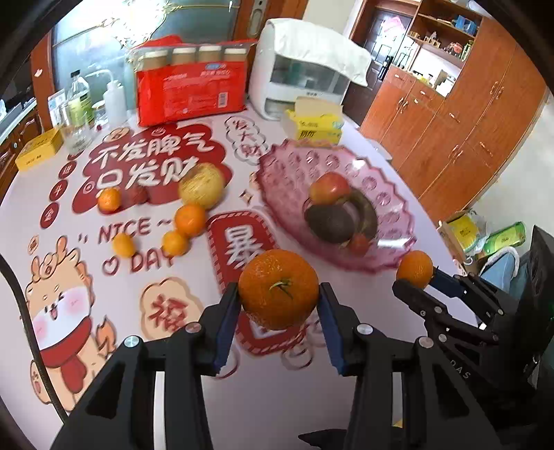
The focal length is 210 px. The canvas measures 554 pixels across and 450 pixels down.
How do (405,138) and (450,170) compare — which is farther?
(405,138)

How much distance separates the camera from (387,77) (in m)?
1.46

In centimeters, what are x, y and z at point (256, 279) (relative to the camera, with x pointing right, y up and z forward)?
(-1.0, -2.2, 10.5)

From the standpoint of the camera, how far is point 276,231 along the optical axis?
0.32 metres

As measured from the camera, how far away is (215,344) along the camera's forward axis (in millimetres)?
72

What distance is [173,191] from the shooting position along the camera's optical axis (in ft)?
1.05

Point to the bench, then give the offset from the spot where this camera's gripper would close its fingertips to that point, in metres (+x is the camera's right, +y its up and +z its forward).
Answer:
[277,398], offset (0.002, -0.153, 0.062)

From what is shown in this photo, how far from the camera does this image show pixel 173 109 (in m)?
0.40

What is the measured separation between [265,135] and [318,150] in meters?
0.16

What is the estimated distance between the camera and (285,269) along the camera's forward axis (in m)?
0.11

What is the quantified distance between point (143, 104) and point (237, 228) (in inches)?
15.40

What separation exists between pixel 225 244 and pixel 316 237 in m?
0.13

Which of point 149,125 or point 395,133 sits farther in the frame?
point 395,133

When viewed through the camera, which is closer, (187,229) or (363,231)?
(187,229)

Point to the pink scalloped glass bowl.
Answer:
[277,166]

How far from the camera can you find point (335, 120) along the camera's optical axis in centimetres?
47.4

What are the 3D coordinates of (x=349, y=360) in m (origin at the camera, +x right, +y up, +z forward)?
(0.027, -0.045, 0.064)

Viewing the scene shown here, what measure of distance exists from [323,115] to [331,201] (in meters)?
0.29

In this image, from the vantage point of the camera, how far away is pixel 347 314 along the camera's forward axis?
3.38 inches
